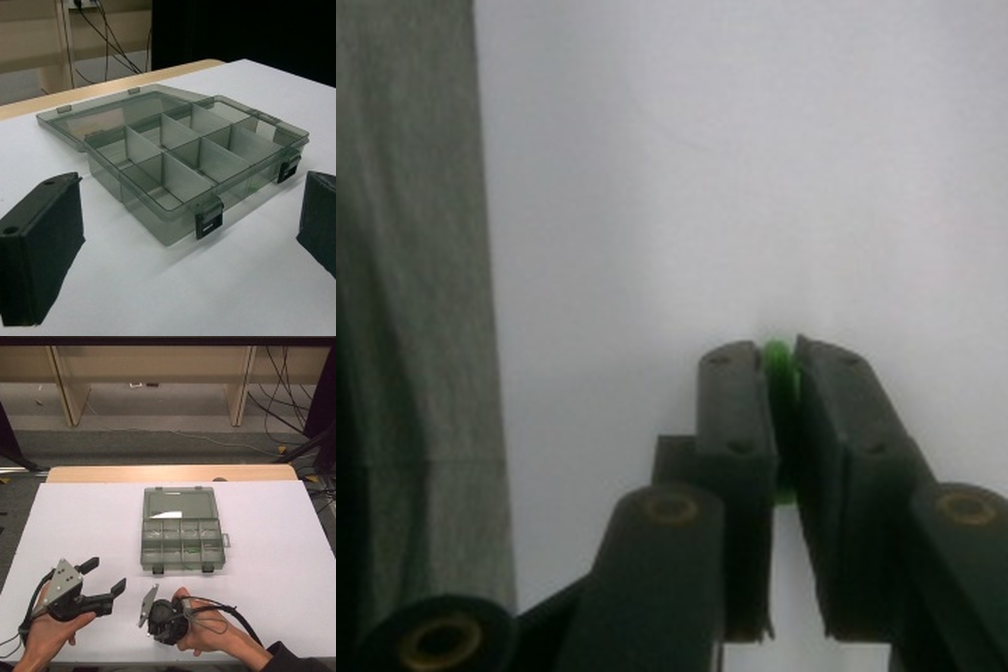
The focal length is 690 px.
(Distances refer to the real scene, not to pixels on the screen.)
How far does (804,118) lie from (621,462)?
0.215ft

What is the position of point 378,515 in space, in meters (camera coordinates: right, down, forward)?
(-0.080, 0.049, 0.190)

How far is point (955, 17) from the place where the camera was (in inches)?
4.45

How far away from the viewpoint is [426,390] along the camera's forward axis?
0.19 metres

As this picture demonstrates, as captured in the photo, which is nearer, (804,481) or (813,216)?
(804,481)

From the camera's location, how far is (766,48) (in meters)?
0.12

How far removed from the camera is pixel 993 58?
11.2 centimetres

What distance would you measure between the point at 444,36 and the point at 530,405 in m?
0.15

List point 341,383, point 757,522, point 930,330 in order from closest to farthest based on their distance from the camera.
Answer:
point 757,522
point 930,330
point 341,383

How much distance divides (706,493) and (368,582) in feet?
0.50

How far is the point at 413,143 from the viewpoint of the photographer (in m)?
0.20

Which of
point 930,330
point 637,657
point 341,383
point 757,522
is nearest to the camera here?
point 637,657

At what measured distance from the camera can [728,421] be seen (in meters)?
0.08

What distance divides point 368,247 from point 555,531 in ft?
0.40

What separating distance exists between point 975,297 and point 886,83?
0.127 ft

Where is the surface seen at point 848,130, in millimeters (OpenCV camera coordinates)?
(30, -34, 114)

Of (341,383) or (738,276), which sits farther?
(341,383)

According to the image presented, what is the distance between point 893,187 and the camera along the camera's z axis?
113 mm

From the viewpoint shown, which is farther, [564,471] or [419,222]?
[419,222]

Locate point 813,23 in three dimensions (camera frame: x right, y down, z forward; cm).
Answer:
(2.4, -5.3, 11.5)

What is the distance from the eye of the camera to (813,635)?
0.11 metres

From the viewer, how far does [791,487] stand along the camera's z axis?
0.10 meters
